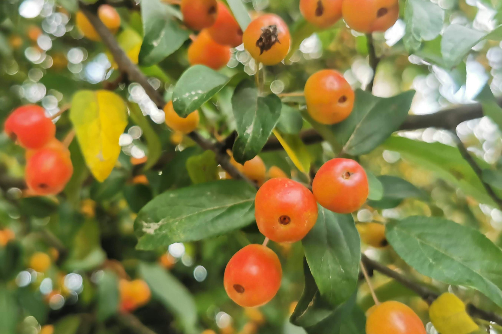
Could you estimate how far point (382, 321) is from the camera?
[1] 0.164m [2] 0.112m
1
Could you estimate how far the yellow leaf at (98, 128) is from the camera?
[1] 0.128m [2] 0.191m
2
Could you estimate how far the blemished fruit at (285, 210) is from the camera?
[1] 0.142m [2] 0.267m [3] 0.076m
1
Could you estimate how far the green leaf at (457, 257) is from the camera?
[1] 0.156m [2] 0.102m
1
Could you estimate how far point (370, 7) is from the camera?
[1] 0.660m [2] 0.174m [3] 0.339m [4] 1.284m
2
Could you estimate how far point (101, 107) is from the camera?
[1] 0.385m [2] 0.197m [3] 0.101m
2
